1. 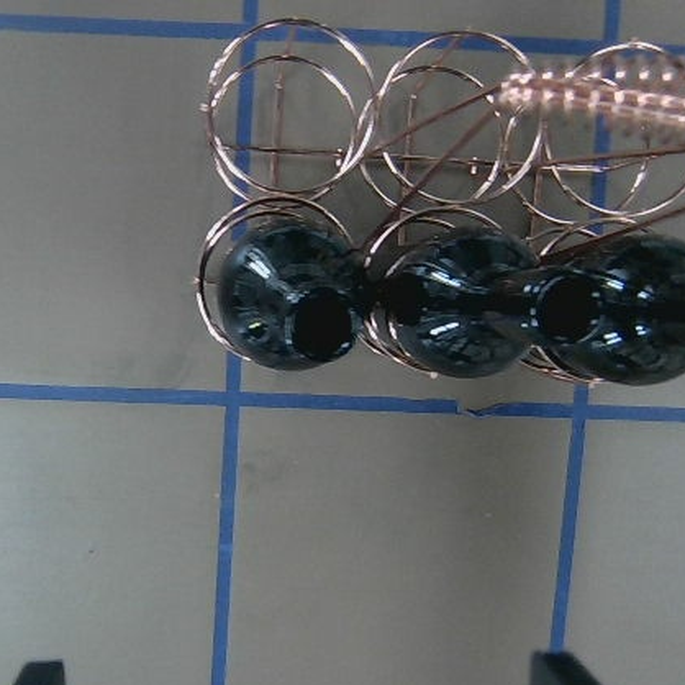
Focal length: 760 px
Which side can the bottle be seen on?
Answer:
right
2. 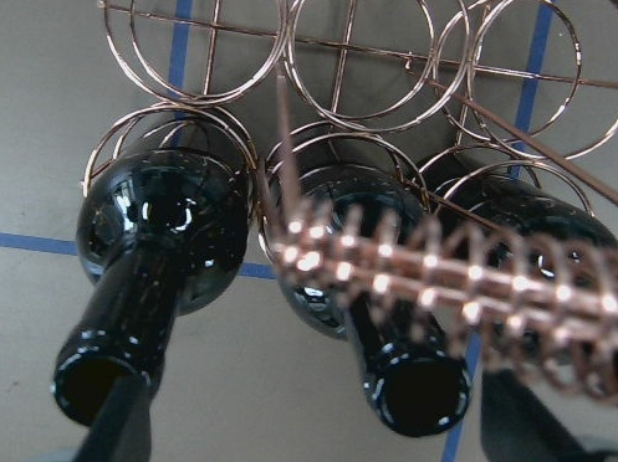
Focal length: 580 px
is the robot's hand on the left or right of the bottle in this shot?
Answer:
right
